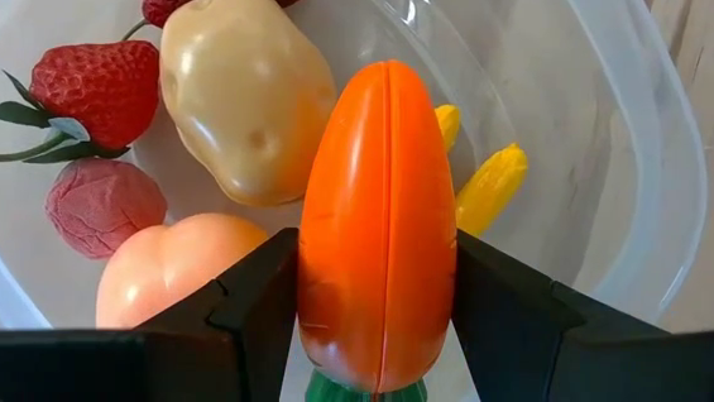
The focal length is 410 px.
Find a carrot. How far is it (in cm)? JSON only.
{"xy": [378, 220], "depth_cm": 7.9}
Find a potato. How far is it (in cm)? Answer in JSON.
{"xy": [243, 92], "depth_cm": 10.5}
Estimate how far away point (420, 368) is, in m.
0.086
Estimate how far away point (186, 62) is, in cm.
10.3
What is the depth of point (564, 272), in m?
0.142
